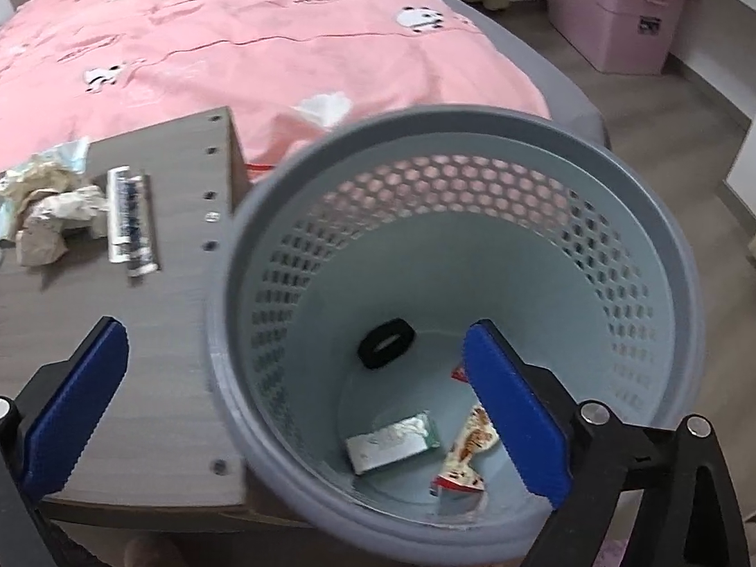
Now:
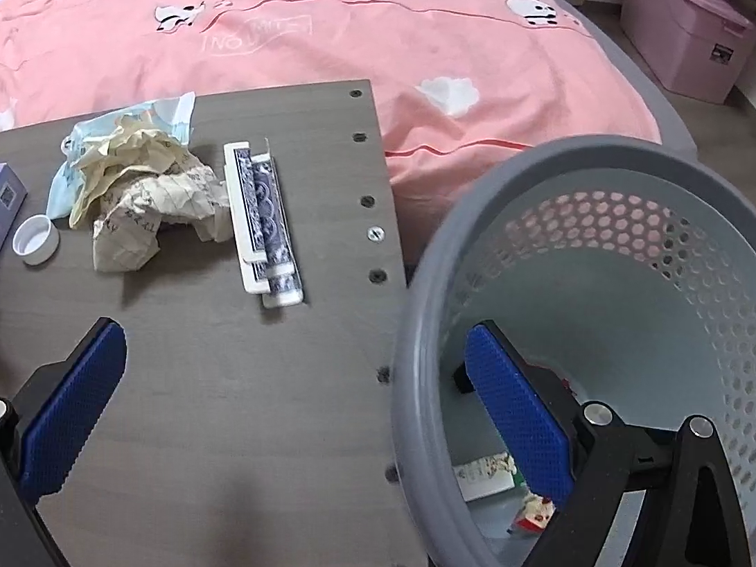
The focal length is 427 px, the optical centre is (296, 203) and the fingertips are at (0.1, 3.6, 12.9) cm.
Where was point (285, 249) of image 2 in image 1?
[146, 236]
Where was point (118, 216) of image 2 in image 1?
[32, 224]
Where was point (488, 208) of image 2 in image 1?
[287, 180]
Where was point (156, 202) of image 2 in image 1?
[55, 211]
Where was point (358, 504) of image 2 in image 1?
[187, 410]
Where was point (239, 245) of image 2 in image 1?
[110, 234]
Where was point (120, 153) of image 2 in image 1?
[32, 181]
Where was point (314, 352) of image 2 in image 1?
[161, 302]
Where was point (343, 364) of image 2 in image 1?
[180, 308]
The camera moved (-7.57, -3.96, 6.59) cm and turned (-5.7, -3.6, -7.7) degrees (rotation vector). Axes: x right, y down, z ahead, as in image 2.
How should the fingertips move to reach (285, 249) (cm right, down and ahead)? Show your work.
Same point in image 1: (146, 236)
Lens distortion: too large to triangulate
Depth by eye ≈ 19.7 cm
Right of the camera = (x − centre x) × depth ÷ focal length = (285 − 296) × 19.7 ÷ 427 = -0.5 cm
Down from the camera = (y − centre y) × depth ÷ focal length = (249 − 203) × 19.7 ÷ 427 = 2.1 cm
Offset = (right, down, depth) − fingertips = (-0.5, 2.1, 19.7) − (0.1, 3.6, 12.9) = (-0.6, -1.5, 6.8) cm
Would closing now pinch that exact spot? no
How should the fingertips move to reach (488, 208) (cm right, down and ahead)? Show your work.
Same point in image 1: (287, 180)
Lens distortion: too large to triangulate
Depth by eye ≈ 18.2 cm
Right of the camera ≈ 8.8 cm
Down from the camera ≈ 0.2 cm
Offset = (right, down, depth) − fingertips = (8.8, 0.2, 18.2) − (0.1, 3.6, 12.9) = (8.7, -3.4, 5.3) cm
Would closing now pinch that exact spot? no
